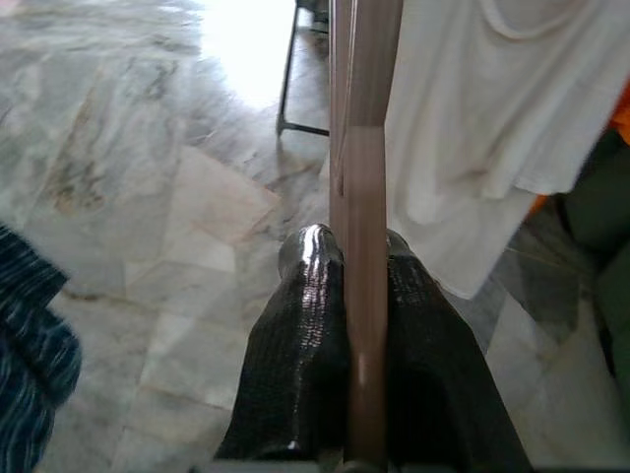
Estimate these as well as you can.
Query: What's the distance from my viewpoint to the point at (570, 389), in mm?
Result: The point at (570, 389) sits about 846 mm away.
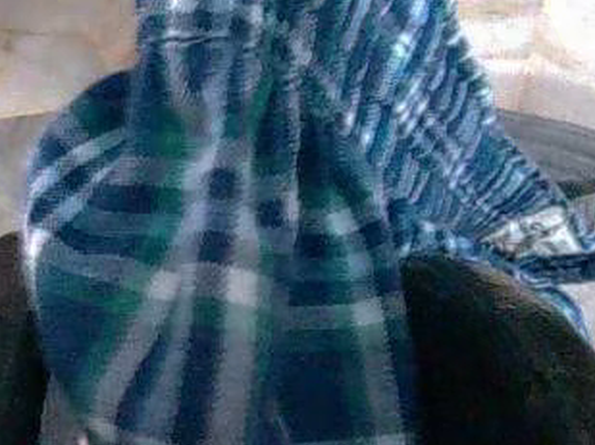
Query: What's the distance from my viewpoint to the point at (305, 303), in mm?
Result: The point at (305, 303) sits about 77 mm away.
